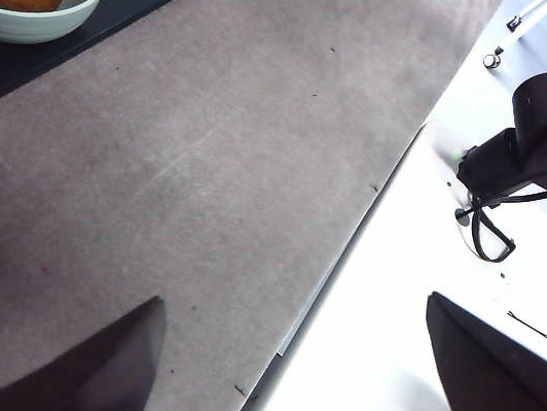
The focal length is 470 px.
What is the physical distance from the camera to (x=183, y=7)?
1.363ft

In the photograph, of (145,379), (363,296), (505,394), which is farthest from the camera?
(363,296)

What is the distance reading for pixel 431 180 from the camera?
476mm

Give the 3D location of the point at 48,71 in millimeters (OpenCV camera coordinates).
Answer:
(-157, -94, 335)

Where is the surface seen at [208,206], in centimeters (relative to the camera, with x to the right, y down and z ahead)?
(-4.8, 0.1, 34.8)

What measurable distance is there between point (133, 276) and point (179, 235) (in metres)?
0.042

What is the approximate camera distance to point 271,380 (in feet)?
1.046

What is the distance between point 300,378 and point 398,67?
0.366 metres

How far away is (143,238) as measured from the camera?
31.7 cm

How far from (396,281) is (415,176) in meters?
0.122

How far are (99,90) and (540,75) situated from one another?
0.355 m

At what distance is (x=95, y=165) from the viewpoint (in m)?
0.322

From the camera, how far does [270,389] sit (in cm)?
31.6

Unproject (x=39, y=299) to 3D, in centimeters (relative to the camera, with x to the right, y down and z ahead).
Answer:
(-13.3, 5.3, 27.6)

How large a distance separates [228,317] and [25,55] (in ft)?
0.745

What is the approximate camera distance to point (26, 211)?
11.48 inches

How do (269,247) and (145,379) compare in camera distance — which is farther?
(269,247)

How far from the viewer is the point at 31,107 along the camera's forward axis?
31.9 centimetres

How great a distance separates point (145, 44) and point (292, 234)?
0.634ft

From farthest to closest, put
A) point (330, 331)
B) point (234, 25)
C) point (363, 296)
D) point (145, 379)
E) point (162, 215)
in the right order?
1. point (234, 25)
2. point (363, 296)
3. point (330, 331)
4. point (162, 215)
5. point (145, 379)

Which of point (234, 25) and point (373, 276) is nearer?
point (373, 276)

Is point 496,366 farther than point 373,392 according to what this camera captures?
No

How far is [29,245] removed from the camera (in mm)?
285
